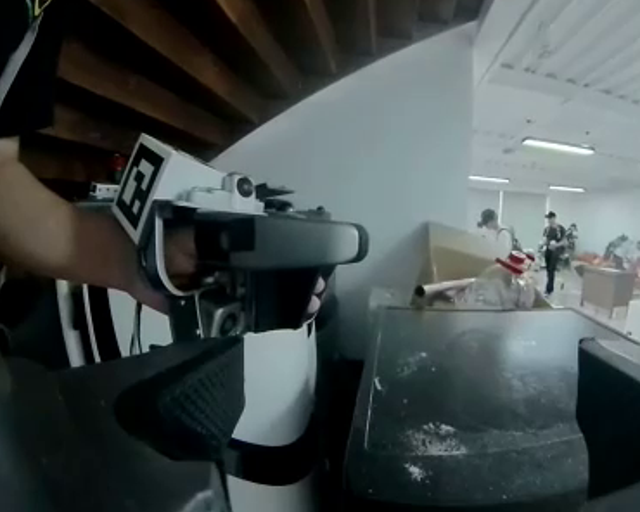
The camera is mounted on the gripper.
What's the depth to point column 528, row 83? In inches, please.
Point column 528, row 83 sits about 58.6 inches away.

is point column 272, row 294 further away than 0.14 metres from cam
Yes

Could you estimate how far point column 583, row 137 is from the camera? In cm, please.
I'd estimate 207.4 centimetres.

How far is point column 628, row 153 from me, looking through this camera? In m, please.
Its depth is about 1.980 metres.

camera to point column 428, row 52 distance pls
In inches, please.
48.8 inches, roughly.

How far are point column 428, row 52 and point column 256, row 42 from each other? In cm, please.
~106.1 centimetres

